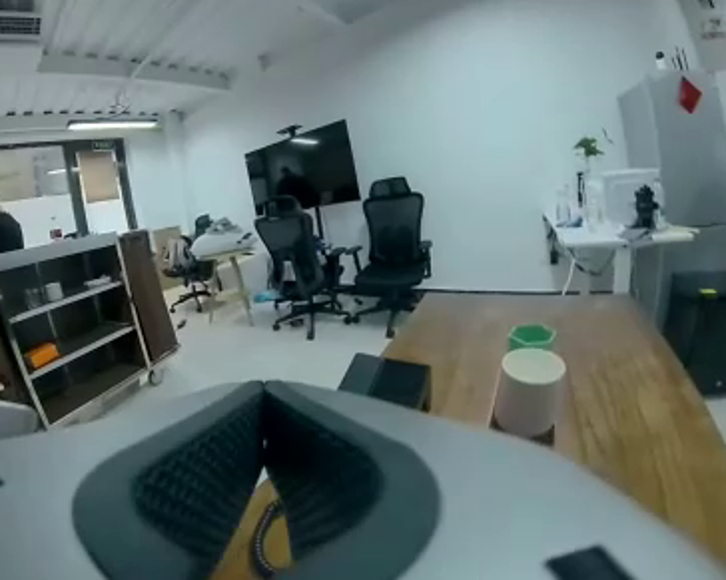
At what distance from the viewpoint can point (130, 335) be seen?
144.9cm

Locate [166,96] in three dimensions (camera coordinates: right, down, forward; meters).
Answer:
(-2.368, -2.480, 2.733)

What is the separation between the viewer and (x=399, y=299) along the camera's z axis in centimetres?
242.6

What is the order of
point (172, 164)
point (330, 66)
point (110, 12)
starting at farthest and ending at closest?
point (172, 164)
point (330, 66)
point (110, 12)

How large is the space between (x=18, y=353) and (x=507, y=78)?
3.246m

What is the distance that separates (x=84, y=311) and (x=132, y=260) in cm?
51.0

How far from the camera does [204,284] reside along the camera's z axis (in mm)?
3253

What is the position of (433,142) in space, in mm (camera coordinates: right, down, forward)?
(597, -1102, 2225)

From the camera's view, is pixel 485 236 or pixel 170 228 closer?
pixel 485 236

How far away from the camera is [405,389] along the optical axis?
409 millimetres

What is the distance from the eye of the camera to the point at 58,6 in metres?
0.740

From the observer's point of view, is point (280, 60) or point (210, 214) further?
point (210, 214)

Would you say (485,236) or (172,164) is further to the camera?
(172,164)

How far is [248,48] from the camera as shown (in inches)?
90.96

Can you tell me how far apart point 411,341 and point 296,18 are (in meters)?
2.919

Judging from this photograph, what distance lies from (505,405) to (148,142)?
15.941ft

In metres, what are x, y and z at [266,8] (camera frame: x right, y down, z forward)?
(-0.623, -2.333, 1.756)

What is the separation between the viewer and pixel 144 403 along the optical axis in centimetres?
143.7

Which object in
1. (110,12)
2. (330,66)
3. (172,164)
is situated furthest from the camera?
(172,164)

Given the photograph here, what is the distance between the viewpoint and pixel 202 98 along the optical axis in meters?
3.067

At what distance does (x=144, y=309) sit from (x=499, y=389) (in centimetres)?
180.3

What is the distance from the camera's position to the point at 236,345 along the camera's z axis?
217.1 centimetres

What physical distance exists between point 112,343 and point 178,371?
19.58 inches
